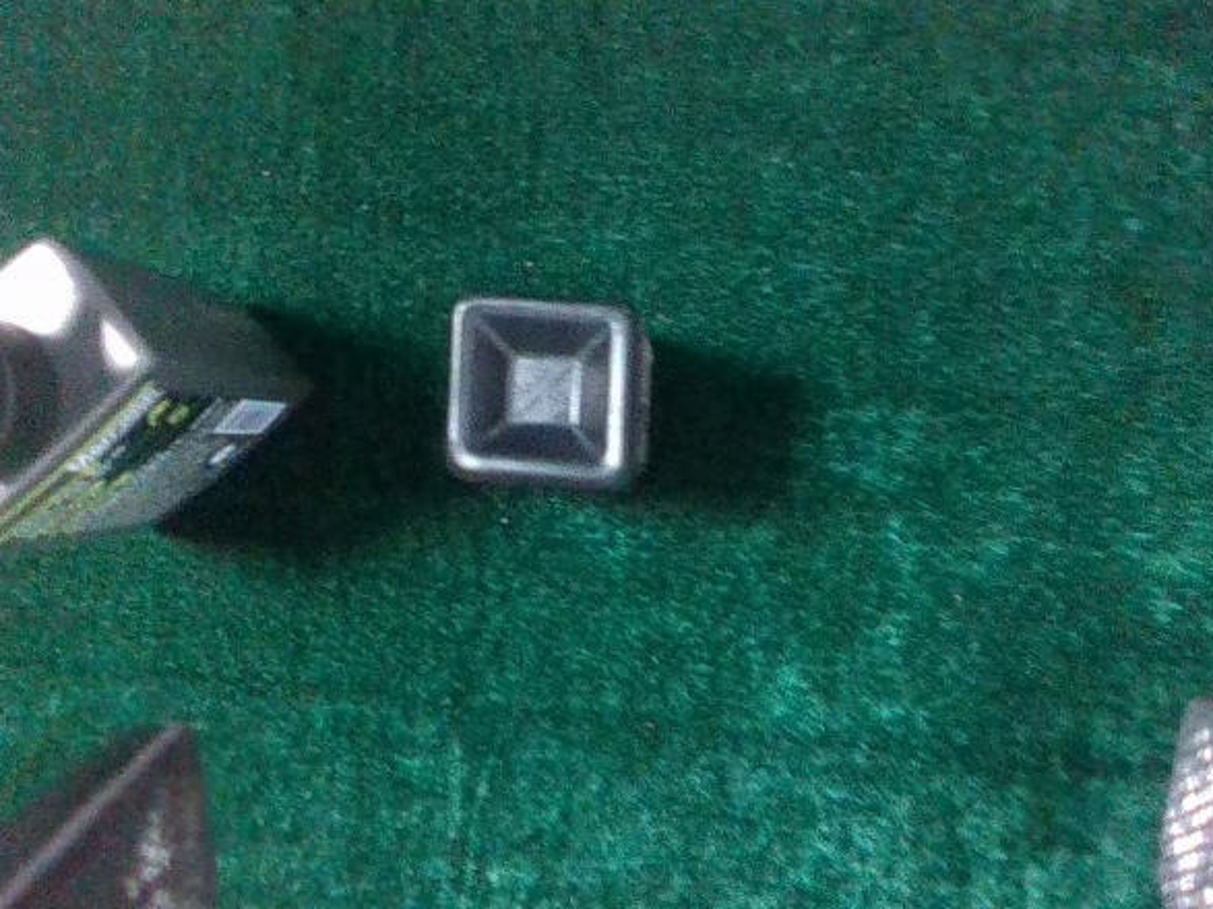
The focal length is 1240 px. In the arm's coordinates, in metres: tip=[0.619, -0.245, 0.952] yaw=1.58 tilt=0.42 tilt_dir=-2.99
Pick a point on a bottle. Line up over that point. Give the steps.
Bottle: at (108, 397)
Going straight down, the gripper lands at: (704, 613)
Offset right in the picture ≈ -0.117 m
Offset up in the picture ≈ 0.051 m
Picture right, in the arm's axes = (cos(yaw), sin(yaw)) = (cos(1.58), sin(1.58)) = (-0.009, 1.000)
Picture up, in the arm's axes = (-sin(yaw), cos(yaw)) = (-1.000, -0.009)
Move = offset right * picture right + offset up * picture up = -0.117 * (-0.009, 1.000) + 0.051 * (-1.000, -0.009) = (-0.050, -0.117) m
New position = tip + move = (0.619, -0.245) + (-0.050, -0.117) = (0.569, -0.362) m
Distance to move = sqrt((-0.050)^2 + (-0.117)^2) = 0.127 m
Lined up before moving (within 0.02 m)? 0.127 >= 0.02, so no
